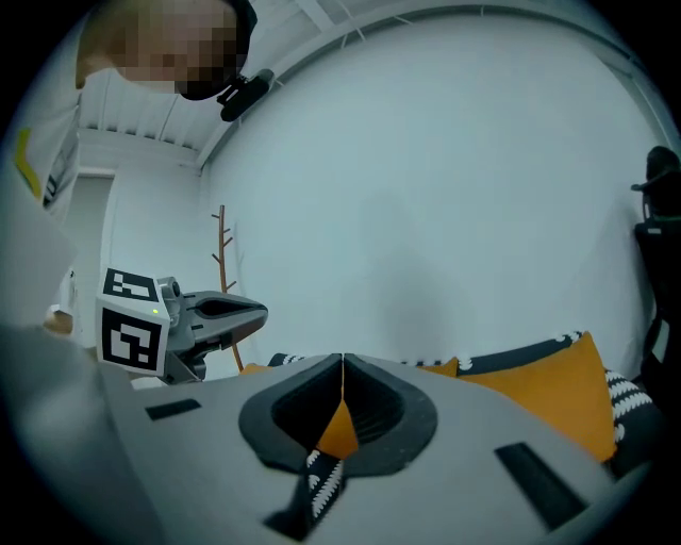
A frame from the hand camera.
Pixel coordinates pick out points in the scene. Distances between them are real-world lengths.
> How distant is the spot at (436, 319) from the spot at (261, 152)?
148.7 cm
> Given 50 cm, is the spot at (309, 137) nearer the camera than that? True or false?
False
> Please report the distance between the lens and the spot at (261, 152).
96.6 cm
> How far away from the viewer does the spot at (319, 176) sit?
73.5 cm
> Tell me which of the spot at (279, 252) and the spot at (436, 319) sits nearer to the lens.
The spot at (436, 319)
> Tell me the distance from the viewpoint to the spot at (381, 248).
61.6 cm
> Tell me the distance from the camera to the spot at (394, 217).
58.6 cm
